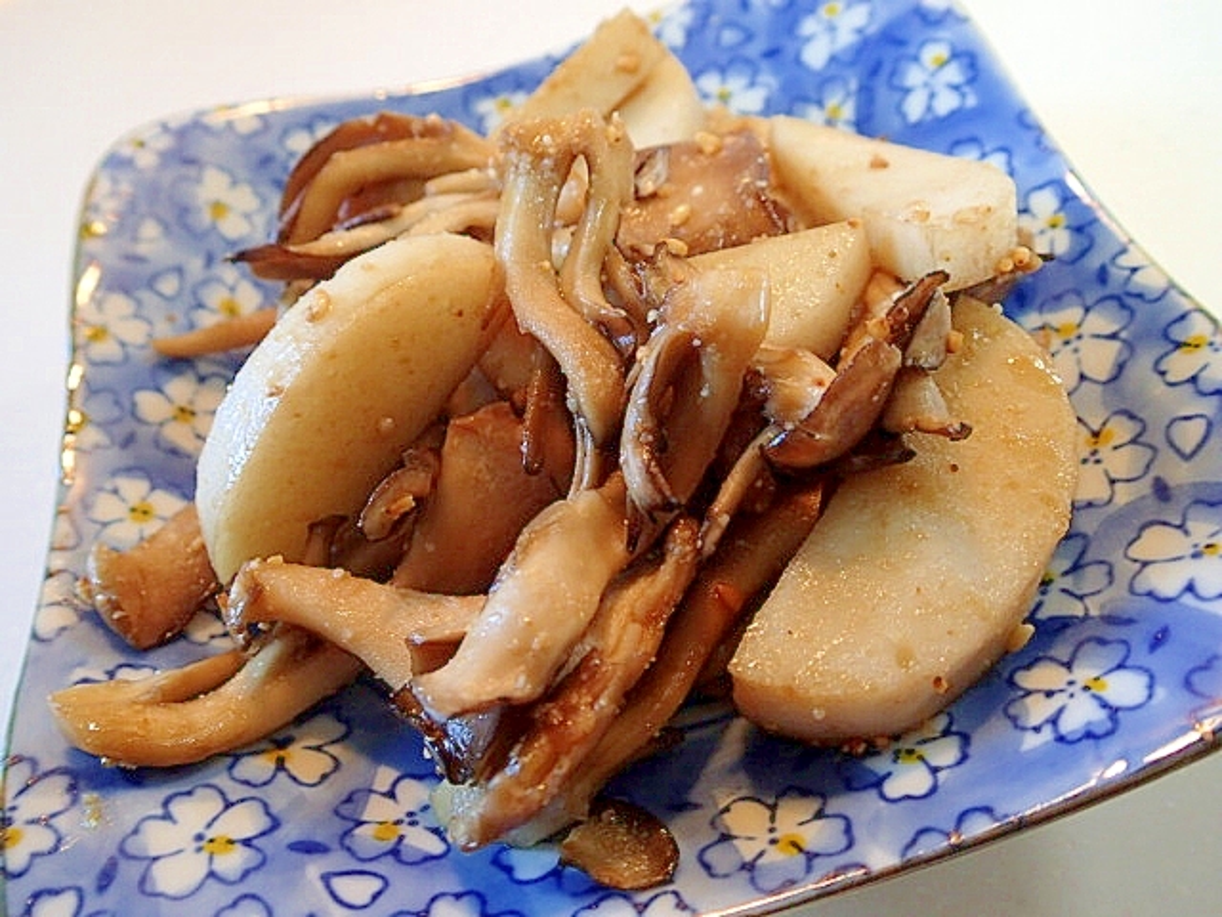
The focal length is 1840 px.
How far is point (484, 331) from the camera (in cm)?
22.2
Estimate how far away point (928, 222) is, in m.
0.223
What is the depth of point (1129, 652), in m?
0.196
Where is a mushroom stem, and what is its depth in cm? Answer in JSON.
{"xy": [203, 703], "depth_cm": 21.3}
